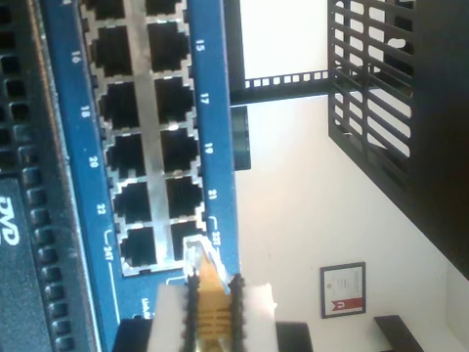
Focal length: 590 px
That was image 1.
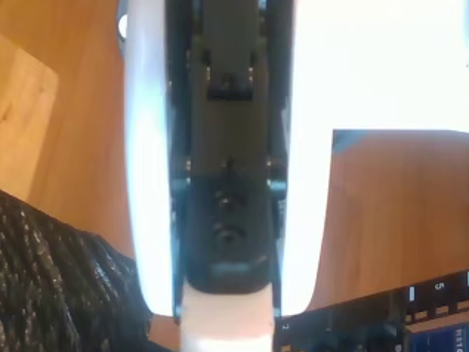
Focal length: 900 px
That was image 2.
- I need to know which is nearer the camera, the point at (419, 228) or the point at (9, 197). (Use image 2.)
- the point at (9, 197)
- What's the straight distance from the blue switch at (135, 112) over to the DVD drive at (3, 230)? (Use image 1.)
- 0.044 metres
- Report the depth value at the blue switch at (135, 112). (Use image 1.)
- 0.155 metres
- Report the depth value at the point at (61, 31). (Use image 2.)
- 2.026 metres
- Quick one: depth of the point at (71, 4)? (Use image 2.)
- 2.073 metres
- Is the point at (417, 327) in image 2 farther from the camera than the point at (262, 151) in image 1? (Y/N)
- N
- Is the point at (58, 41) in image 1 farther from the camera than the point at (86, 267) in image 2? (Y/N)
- N
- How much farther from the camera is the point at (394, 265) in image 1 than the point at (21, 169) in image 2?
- 2.853 metres
